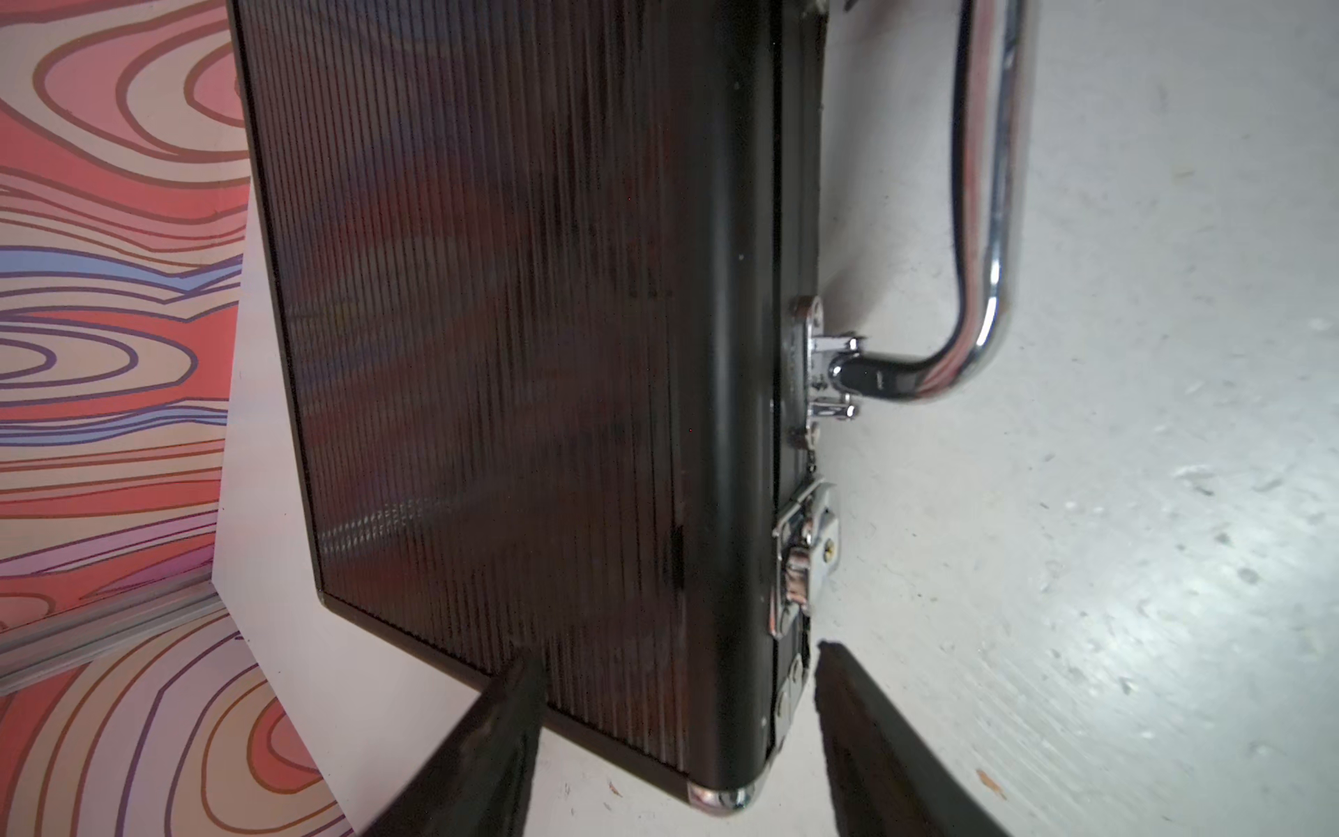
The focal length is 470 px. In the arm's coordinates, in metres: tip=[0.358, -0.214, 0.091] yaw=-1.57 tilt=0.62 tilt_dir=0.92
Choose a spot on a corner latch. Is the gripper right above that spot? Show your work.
Corner latch: pixel (800, 562)
Spot straight below the gripper: (688, 655)
Offset right in the picture ≈ 0.020 m
Offset up in the picture ≈ 0.019 m
Picture right, in the arm's axes = (cos(yaw), sin(yaw)) = (cos(-1.57), sin(-1.57)) = (0.001, -1.000)
Picture up, in the arm's axes = (-sin(yaw), cos(yaw)) = (1.000, 0.001)
Move = offset right * picture right + offset up * picture up = 0.020 * (0.001, -1.000) + 0.019 * (1.000, 0.001) = (0.019, -0.020) m
New position = tip + move = (0.358, -0.214) + (0.019, -0.020) = (0.377, -0.234) m
Distance to move = sqrt(0.019^2 + (-0.020)^2) = 0.028 m
Lined up (within 0.02 m)? 0.028 >= 0.02, so no
